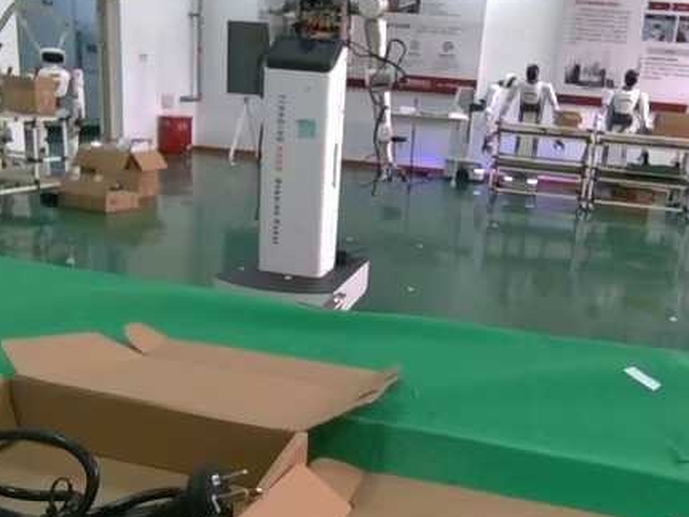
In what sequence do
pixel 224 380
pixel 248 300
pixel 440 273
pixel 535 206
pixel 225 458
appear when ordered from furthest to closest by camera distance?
pixel 535 206 > pixel 440 273 > pixel 248 300 > pixel 224 380 > pixel 225 458

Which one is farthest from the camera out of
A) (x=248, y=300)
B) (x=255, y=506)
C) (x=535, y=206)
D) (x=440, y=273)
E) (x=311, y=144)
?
(x=535, y=206)

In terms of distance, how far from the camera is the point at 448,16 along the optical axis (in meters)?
6.157

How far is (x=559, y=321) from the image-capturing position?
302.5 cm

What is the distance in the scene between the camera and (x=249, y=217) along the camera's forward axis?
477.5 cm

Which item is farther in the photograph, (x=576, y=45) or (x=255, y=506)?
(x=576, y=45)

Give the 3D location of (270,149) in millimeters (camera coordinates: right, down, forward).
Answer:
(-294, -441, 2578)

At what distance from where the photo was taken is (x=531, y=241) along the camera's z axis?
4.450 m

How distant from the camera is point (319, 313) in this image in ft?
2.652

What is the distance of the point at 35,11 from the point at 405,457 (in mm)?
6115

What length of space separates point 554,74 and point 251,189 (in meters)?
3.158

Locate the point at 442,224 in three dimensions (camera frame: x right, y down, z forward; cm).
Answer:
(76.7, -26.6, 483.1)

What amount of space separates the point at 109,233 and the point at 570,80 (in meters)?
4.459

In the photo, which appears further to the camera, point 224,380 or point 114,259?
point 114,259

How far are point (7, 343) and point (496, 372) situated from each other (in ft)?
1.526

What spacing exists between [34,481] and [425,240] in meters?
3.984

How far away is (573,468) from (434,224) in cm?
440.2

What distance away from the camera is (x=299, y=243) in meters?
2.662

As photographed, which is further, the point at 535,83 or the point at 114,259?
the point at 535,83

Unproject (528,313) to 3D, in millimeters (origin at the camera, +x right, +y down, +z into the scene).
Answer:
(943, 281, 3126)

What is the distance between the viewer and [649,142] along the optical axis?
5.369 meters

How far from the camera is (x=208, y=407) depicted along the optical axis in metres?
0.490

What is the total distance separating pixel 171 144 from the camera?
273.59 inches
